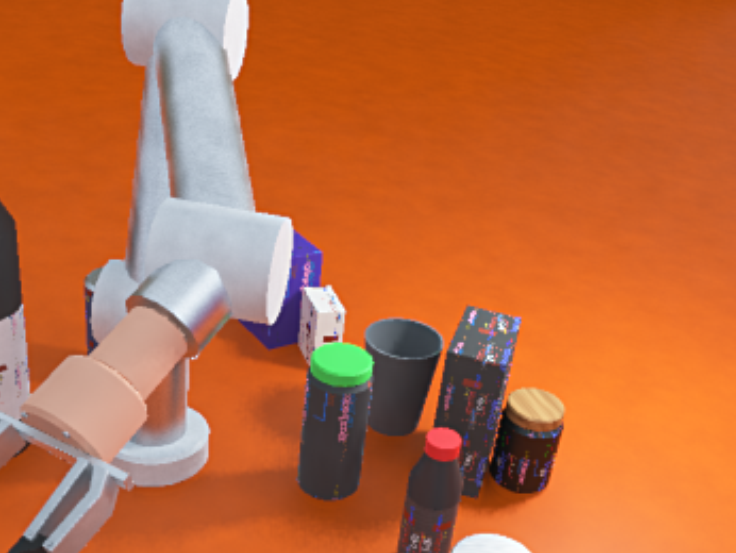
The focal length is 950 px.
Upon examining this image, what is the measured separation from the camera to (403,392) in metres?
1.012

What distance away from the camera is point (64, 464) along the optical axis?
95.1 centimetres

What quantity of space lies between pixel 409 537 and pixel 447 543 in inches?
1.42

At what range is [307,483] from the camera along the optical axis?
3.060 ft

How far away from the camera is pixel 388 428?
41.02 inches

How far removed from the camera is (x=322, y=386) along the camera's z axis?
34.63 inches

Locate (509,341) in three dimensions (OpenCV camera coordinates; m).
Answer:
(0.141, 0.064, 0.932)

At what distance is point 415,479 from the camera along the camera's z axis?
81.4 centimetres

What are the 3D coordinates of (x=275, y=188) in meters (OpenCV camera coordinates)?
(-0.153, -0.147, 1.640)

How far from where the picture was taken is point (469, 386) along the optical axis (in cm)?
91.1

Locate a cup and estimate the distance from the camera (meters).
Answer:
(400, 375), 0.999 meters

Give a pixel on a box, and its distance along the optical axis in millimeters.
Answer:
[320, 320], 1115 millimeters

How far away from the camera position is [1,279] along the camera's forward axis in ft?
2.852
